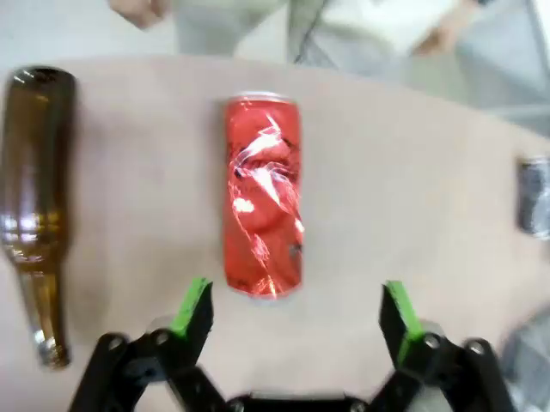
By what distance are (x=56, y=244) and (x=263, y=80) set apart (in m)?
0.19

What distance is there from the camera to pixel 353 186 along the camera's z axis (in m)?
0.26

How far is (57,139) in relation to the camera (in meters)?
0.16

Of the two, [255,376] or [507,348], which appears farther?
[507,348]

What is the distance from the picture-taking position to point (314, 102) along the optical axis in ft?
0.79

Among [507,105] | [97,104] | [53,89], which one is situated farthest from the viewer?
[507,105]

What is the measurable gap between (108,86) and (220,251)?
147mm

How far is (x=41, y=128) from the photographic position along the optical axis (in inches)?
5.66

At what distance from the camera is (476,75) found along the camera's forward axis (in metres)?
1.39

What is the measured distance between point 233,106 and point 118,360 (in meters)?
0.15

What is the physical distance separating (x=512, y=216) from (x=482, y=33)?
1.47 metres

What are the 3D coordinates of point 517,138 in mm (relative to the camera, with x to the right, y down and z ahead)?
(357, -106, 351)

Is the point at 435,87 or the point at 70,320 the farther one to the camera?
the point at 435,87

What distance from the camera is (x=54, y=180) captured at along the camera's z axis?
158 mm

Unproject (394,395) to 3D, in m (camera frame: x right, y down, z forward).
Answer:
(0.033, 0.052, 0.072)

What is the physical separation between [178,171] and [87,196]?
0.07 m

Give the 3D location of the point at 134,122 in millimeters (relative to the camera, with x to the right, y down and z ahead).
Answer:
(-98, -62, 198)

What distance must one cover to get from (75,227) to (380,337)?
28.5 cm

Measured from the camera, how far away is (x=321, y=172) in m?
0.25

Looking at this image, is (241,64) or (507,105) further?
(507,105)

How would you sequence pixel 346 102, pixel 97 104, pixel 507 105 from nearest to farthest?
pixel 97 104, pixel 346 102, pixel 507 105

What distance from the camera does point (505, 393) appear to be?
0.06 metres

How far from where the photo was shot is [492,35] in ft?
3.81
